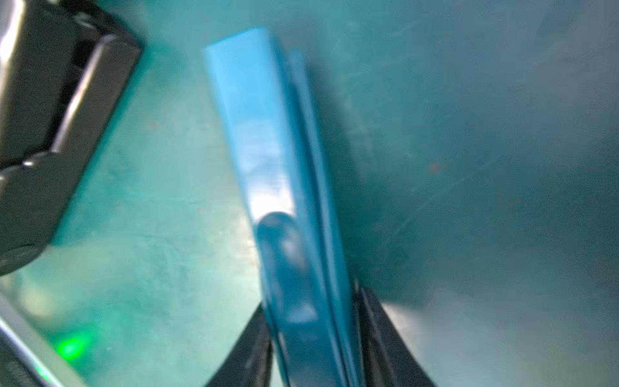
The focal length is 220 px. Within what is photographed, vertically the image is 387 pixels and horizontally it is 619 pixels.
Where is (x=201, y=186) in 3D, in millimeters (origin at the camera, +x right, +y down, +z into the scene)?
(-50, 0, 102)

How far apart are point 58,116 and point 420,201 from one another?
156 millimetres

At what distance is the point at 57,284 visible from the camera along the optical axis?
0.132 m

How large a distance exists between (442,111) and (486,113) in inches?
0.57

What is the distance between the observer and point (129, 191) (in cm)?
11.0

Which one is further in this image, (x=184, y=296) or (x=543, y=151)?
(x=184, y=296)

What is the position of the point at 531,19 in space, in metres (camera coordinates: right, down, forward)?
(0.073, -0.051, 0.070)

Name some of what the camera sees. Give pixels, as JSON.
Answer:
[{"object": "bar-shaped pruning pliers", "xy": [278, 174]}]

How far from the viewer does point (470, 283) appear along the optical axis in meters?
0.088

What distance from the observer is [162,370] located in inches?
5.00

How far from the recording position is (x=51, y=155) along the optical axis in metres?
0.097

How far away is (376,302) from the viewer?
3.23 inches

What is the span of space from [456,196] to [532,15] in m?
0.059

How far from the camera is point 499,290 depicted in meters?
0.086

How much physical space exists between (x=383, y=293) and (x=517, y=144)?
7.3 centimetres

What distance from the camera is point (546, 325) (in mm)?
85
